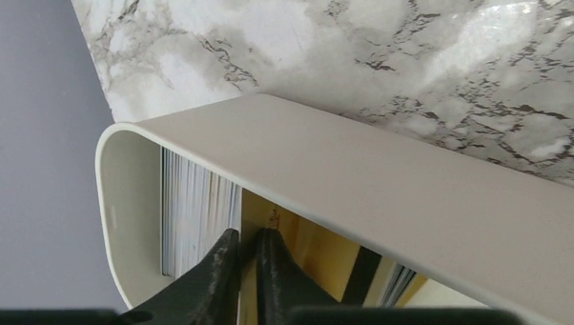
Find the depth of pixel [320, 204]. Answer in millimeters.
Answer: 111 mm.
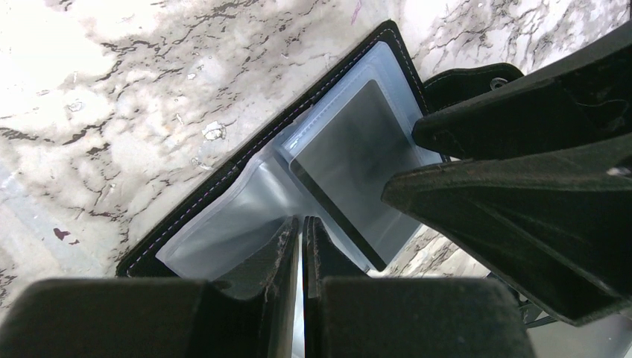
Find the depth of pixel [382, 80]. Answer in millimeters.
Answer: 153 mm.
